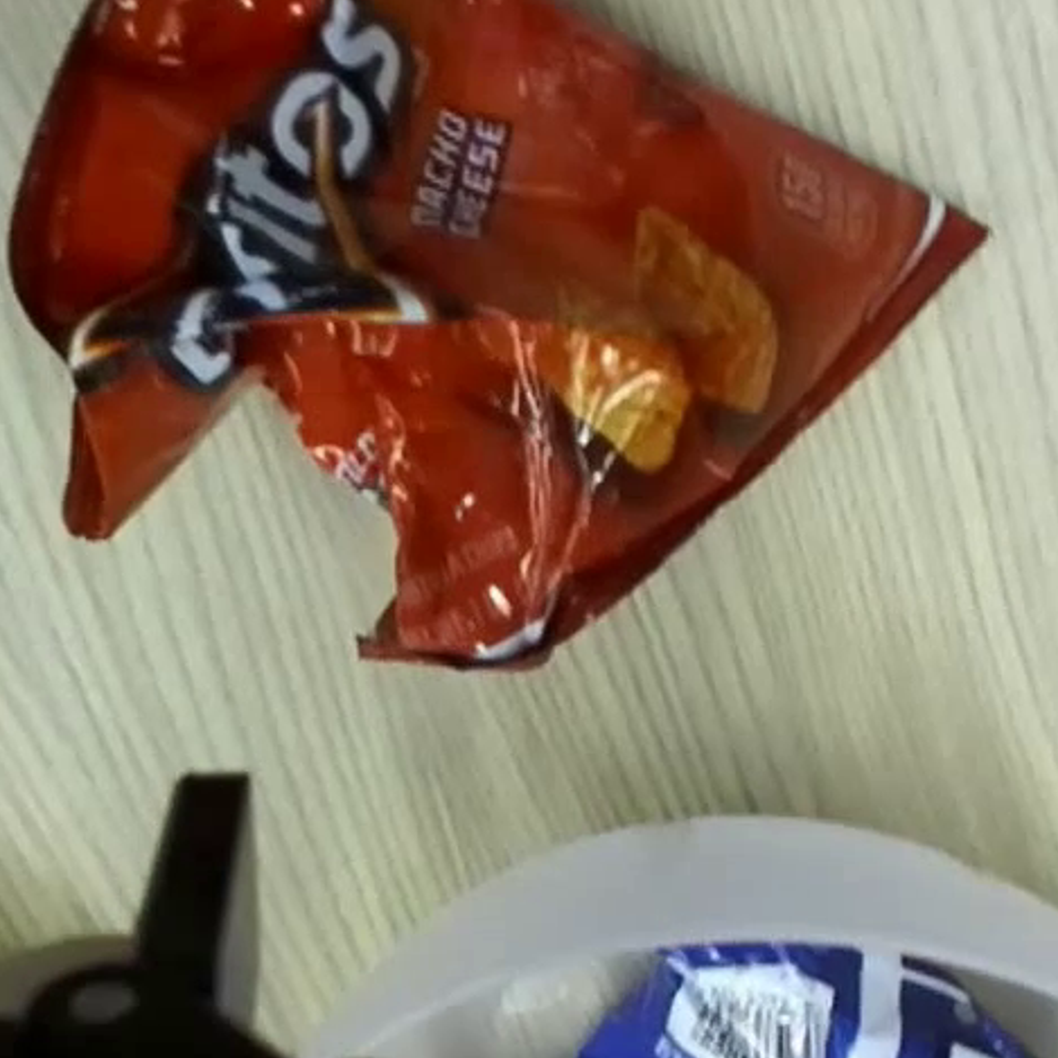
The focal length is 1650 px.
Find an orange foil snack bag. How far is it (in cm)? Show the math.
Position in the image: (389, 204)
Endpoints: (44, 119), (736, 489)
Size in pixels = √((736 − 44)² + (489 − 119)²) = 785 px
Physical size ≈ 11.7 cm
Distance from the camera = focal length × physical size ÷ size in pixels = 1650 × 11.7 ÷ 785 = 24.6 cm
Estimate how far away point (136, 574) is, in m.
0.33
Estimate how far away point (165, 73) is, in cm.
23.7
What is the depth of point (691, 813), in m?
0.34
